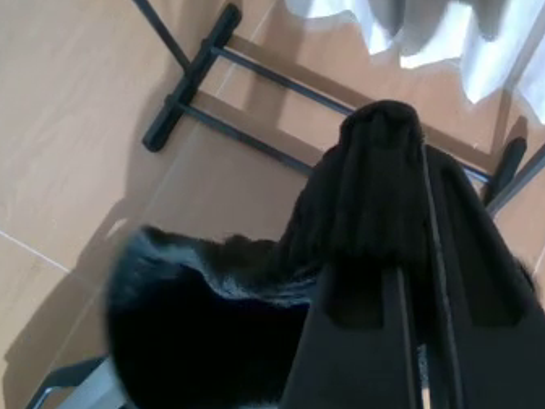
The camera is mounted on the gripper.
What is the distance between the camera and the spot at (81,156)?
1.32 m.
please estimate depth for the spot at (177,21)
1.35 m.
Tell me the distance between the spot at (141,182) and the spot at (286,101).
0.38 m.
